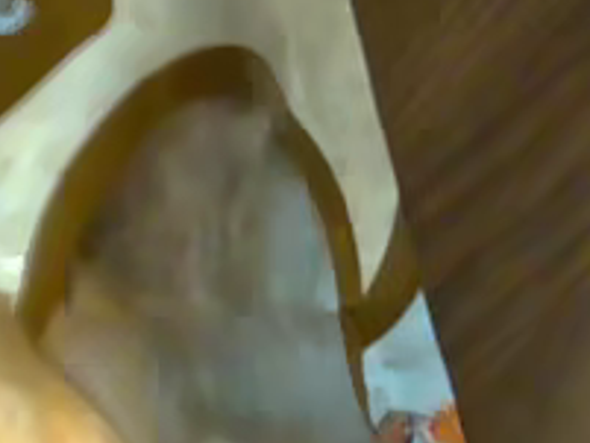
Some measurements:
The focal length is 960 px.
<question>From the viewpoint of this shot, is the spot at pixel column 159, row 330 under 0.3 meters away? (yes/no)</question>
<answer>Yes.</answer>
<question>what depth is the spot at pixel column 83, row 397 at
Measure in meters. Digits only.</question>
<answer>0.112</answer>
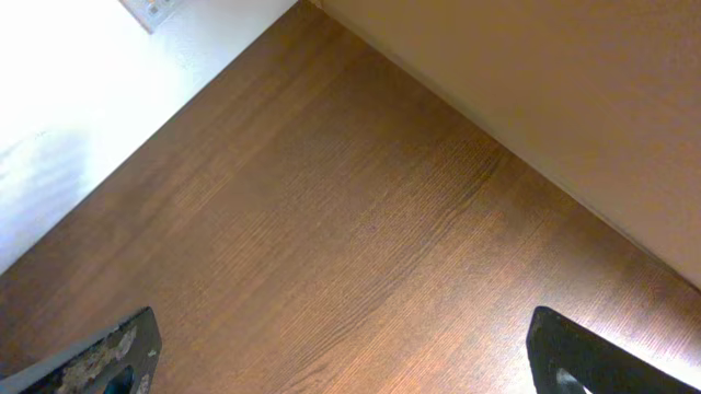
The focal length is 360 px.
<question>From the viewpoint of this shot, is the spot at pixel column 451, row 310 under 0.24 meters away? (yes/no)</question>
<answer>No.</answer>
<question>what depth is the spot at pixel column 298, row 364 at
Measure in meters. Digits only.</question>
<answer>0.440</answer>
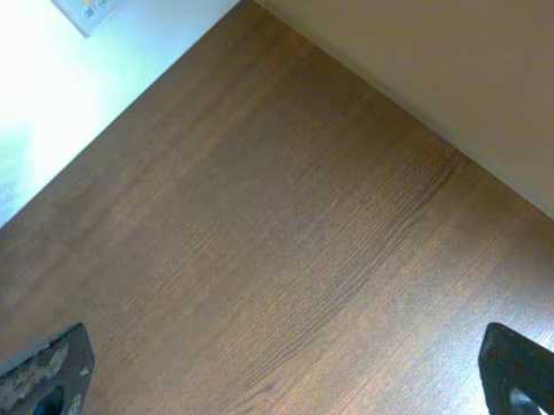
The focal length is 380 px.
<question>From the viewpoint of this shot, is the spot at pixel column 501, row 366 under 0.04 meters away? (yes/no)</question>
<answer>No.</answer>
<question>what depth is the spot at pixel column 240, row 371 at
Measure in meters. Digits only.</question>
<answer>0.447</answer>
